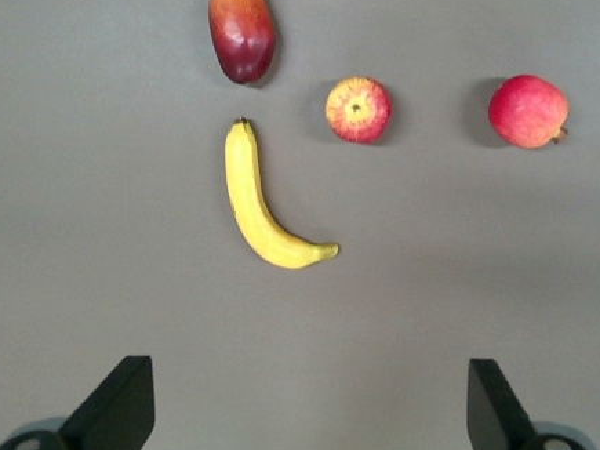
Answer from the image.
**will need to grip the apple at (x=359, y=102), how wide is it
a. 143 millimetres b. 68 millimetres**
b.

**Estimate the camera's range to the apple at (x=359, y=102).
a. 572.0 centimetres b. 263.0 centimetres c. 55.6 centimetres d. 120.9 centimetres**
c.

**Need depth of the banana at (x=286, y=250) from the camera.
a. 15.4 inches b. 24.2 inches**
b.

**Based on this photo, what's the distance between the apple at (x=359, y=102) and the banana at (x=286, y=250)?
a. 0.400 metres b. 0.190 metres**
b.

